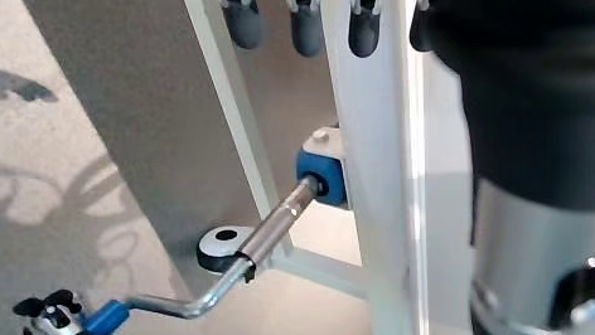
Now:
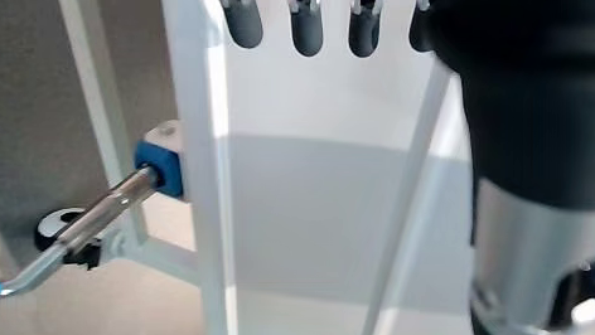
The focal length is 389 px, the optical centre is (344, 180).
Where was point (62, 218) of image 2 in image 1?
[217, 236]
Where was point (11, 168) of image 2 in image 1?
[172, 196]
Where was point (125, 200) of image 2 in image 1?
[294, 212]
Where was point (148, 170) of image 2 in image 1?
[309, 180]
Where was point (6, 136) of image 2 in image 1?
[165, 168]
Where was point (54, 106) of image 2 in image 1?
[199, 135]
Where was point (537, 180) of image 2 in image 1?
on the gripper
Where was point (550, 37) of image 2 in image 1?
on the gripper
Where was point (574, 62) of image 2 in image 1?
on the gripper
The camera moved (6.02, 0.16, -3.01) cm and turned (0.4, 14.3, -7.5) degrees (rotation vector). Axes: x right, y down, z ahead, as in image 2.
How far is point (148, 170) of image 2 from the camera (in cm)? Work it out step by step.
Same point in image 1: (309, 180)
Lens distortion: small
Corrected for the turn = (309, 180) rotated by (-0.4, -14.3, 7.5) degrees = (207, 171)
Parallax in x = 207 - 148 = 59 px
Pixels from centre = 207 - 344 = -137 px
Depth = (focal length * move right - pixels from centre * move ahead) / parallax = (389 * 6.02 - (-137) * (-3.01)) / 59 = (2341.78 - 412.37) / 59 = 1929.41 / 59 = 32.7 cm
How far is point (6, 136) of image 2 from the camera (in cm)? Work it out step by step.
Same point in image 1: (165, 168)
Lens distortion: small
Corrected for the turn = (165, 168) rotated by (-0.4, -14.3, 7.5) degrees = (33, 135)
Parallax in x = 33 - 6 = 27 px
Pixels from centre = 33 - 344 = -311 px
Depth = (focal length * move right - pixels from centre * move ahead) / parallax = (389 * 6.02 - (-311) * (-3.01)) / 27 = (2341.78 - 936.11) / 27 = 1405.67 / 27 = 52.1 cm
